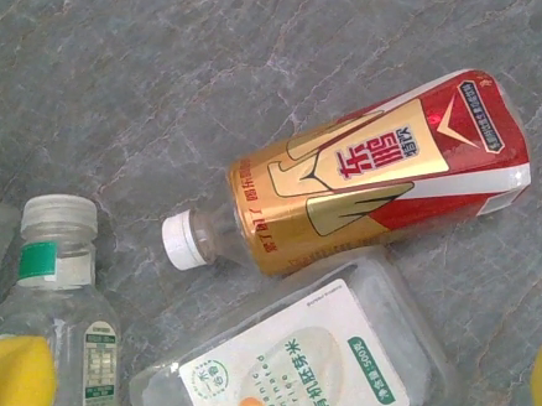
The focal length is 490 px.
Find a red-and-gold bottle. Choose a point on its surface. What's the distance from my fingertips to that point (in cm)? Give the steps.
Where the fingertips would meet: pixel (294, 361), depth ≈ 9.3 cm
Red-and-gold bottle: pixel (386, 171), depth ≈ 22.0 cm
Forward = object depth - fingertip depth = 22.0 - 9.3 = 12.7 cm
Right of the fingertips ≈ 4.3 cm
Down from the fingertips ≈ -3.9 cm
Straight-line distance = sqrt(forward^2 + right^2 + down^2) = sqrt(12.7^2 + 4.3^2 + (-3.9)^2) = 14.0 cm
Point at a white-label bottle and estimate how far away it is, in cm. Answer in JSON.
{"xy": [287, 380], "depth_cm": 21.2}
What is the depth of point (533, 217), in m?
0.264
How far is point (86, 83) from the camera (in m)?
0.351
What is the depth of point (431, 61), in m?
0.306
